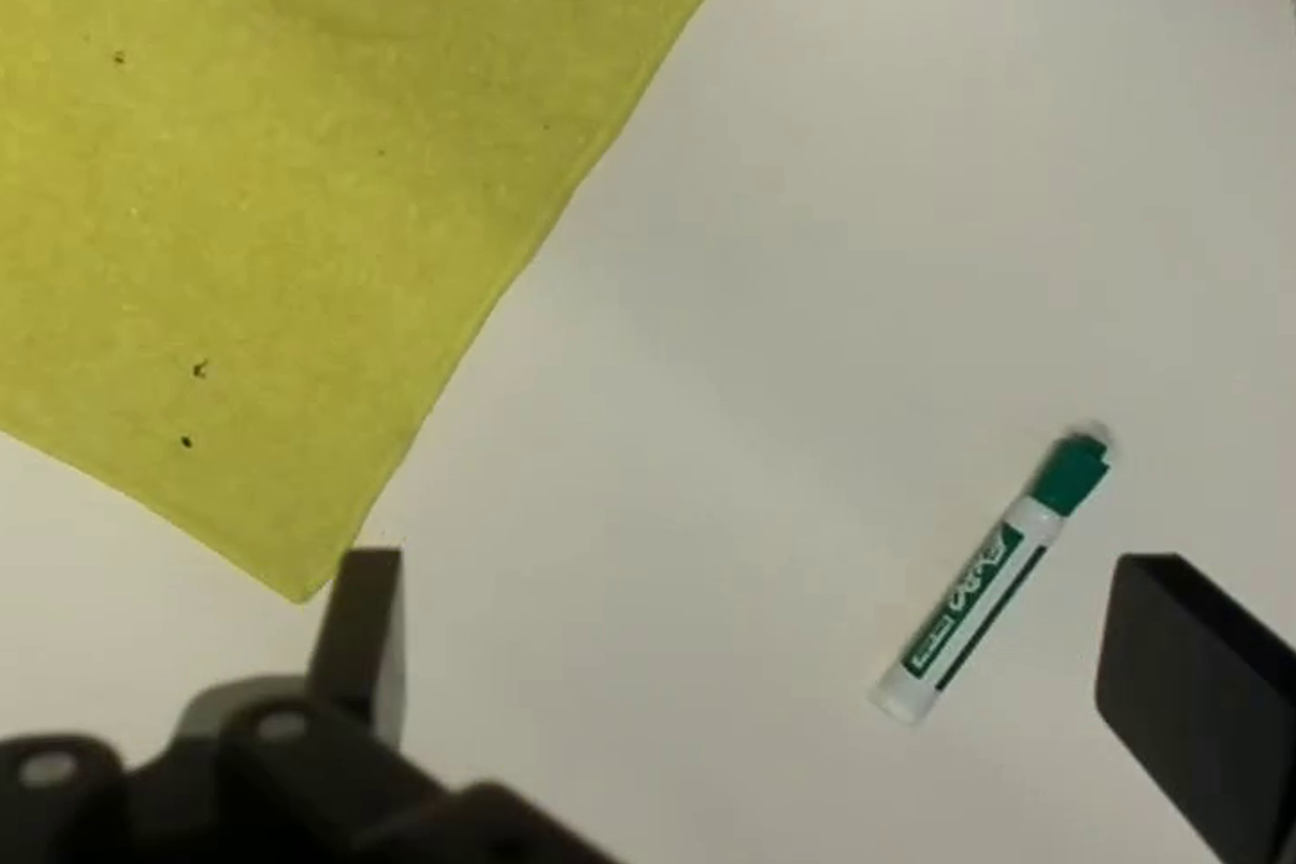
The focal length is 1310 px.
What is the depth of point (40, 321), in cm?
46.8
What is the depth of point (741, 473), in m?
0.47
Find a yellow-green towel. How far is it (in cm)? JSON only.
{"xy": [165, 120], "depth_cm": 44.9}
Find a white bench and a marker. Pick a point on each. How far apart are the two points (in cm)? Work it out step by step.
White bench: at (686, 444), depth ≈ 47.0 cm
Marker: at (989, 576), depth ≈ 46.6 cm
Offset in the image plane ≈ 11.6 cm
Depth offset = 47.0 − 46.6 = 0.4 cm
Distance = √(offset in the image plane² + depth offset²) = √(11.6² + 0.4²) = 11.6 cm
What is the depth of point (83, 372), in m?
0.47
